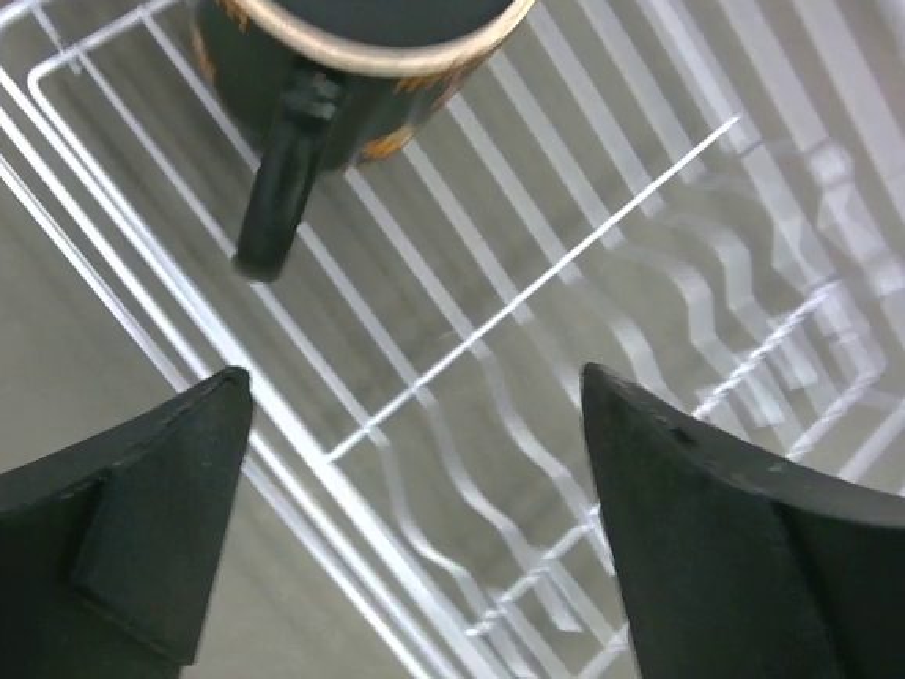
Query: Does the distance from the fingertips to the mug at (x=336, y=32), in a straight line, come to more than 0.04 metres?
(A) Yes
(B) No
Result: (A)
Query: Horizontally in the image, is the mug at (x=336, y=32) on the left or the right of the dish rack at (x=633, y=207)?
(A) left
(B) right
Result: (A)
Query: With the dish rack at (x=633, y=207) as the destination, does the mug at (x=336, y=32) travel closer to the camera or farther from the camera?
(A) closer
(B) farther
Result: (B)
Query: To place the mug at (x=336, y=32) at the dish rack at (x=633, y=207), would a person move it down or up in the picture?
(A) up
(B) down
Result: (B)
